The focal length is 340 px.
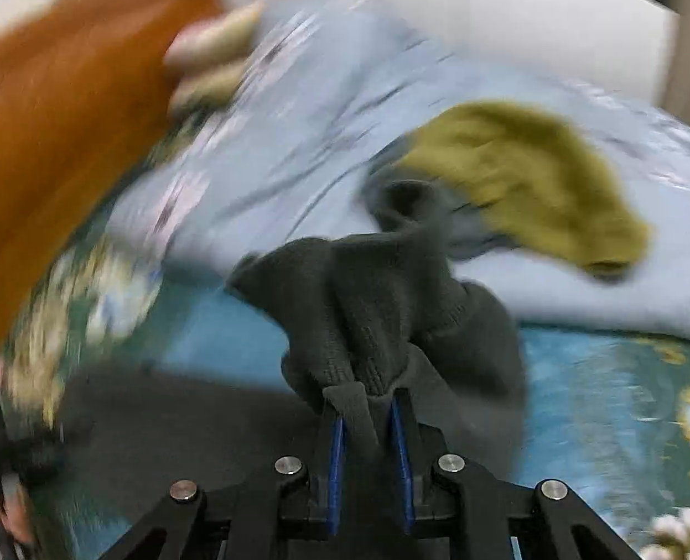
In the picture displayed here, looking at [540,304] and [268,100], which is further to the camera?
[268,100]

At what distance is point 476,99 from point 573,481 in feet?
2.589

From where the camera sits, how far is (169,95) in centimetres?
85.9

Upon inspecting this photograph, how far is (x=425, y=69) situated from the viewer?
0.876m

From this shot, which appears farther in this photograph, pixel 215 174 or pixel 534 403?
pixel 215 174

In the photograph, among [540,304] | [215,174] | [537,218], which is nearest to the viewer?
[540,304]

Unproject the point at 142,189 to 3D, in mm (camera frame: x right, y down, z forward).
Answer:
(-365, -170, 520)

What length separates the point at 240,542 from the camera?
1.88 inches

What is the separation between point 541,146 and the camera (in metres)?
0.403

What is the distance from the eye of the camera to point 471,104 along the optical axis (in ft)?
1.538

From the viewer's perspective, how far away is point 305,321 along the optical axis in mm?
116

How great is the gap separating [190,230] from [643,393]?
0.592 meters

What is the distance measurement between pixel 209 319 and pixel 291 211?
0.580ft

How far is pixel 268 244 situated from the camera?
405 mm

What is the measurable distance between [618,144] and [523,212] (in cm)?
51.3

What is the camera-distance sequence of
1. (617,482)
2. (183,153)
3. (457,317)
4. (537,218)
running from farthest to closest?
(183,153)
(537,218)
(617,482)
(457,317)

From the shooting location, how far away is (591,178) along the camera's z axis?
12.83 inches

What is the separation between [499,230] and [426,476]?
33.9 centimetres

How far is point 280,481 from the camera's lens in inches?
2.63

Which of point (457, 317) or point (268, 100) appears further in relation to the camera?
point (268, 100)

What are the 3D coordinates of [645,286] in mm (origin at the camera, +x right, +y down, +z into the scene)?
(354, -3, 285)

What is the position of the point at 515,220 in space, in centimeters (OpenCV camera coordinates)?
(19.6, -7.2, 35.5)

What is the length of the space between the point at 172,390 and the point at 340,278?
279 mm
